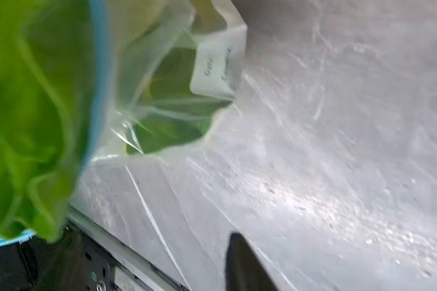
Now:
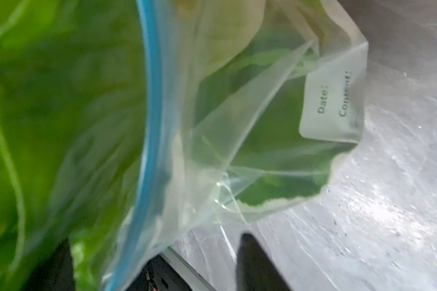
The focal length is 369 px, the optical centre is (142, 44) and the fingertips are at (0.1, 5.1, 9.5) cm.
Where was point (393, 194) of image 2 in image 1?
[268, 134]
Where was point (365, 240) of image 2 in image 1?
[250, 176]
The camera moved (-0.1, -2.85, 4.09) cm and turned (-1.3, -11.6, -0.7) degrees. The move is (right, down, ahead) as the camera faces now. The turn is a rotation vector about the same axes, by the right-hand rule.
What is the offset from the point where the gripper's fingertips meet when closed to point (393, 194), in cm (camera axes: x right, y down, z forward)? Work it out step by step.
Same point in image 1: (268, 134)
Lens distortion: small
With the camera's turn undone = (268, 134) rotated by (1.3, 11.6, 0.7) degrees = (357, 136)
Disparity in y = 136 - 194 = -58 px
Pixels from centre = 136 - 44 = 92 px
Depth = (focal length * move down - pixels from centre * move ahead) / disparity = (369 * (-2.85) - 92 * 4.09) / (-58) = (-1051.65 - 376.28) / (-58) = -1427.93 / (-58) = 24.6 cm
Right of the camera ≈ 16.6 cm
Down from the camera ≈ 9.4 cm
Offset = (right, down, depth) - fingertips = (16.6, 9.4, 24.6) - (0.1, 5.1, 9.5) = (16.5, 4.3, 15.1) cm
Would closing now pinch that exact spot? no
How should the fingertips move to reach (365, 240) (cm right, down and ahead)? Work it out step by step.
Same point in image 1: (250, 176)
Lens distortion: small
With the camera's turn undone = (250, 176) rotated by (1.3, 11.6, 0.7) degrees = (334, 179)
Disparity in y = 179 - 240 = -61 px
Pixels from centre = 179 - 44 = 135 px
Depth = (focal length * move down - pixels from centre * move ahead) / disparity = (369 * (-2.85) - 135 * 4.09) / (-61) = (-1051.65 - 552.15) / (-61) = -1603.8 / (-61) = 26.3 cm
Right of the camera ≈ 15.9 cm
Down from the camera ≈ 13.1 cm
Offset = (right, down, depth) - fingertips = (15.9, 13.1, 26.3) - (0.1, 5.1, 9.5) = (15.8, 8.0, 16.8) cm
Would closing now pinch that exact spot? no
